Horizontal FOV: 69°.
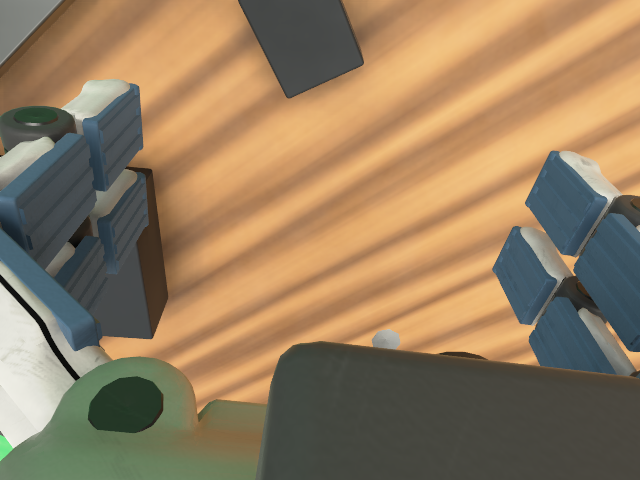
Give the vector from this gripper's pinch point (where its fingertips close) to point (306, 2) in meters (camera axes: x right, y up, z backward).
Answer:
(-0.013, 0.109, -0.098)

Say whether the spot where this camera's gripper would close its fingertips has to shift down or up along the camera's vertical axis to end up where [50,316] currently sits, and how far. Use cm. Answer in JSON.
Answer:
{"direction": "down", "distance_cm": 2.7}

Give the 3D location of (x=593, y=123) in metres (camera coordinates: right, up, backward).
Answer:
(0.187, 0.079, -0.318)

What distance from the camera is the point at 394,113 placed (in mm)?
314

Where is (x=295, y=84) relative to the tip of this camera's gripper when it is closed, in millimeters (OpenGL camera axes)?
(-20, 74, -124)

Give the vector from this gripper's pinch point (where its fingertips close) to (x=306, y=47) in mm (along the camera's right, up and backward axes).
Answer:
(-13, 91, -112)

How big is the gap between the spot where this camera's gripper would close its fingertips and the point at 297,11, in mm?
147

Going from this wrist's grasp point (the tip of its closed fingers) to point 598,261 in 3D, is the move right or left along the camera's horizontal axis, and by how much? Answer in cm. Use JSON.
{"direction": "right", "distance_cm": 6.2}

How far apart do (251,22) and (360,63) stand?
0.064 meters

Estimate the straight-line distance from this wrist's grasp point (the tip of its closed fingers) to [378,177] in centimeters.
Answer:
20.0

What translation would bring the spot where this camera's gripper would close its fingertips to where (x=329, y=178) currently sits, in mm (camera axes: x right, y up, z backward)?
(1, 29, -195)

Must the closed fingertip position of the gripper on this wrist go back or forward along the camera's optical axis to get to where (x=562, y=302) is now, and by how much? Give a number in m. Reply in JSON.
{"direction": "back", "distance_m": 0.022}

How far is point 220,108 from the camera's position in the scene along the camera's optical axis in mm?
313

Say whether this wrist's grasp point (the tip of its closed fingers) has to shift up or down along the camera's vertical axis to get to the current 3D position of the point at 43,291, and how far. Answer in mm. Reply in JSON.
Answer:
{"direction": "down", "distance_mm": 24}

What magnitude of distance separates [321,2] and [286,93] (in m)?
0.053

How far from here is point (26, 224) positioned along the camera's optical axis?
0.084m

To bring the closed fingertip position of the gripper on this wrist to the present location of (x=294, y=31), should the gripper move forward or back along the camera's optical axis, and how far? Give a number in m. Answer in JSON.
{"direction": "forward", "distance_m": 0.107}

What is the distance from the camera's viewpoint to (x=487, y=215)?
14.30 inches

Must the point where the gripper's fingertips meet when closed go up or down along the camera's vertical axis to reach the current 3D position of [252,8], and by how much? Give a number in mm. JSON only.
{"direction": "up", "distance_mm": 107}

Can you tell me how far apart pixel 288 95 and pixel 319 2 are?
0.053m
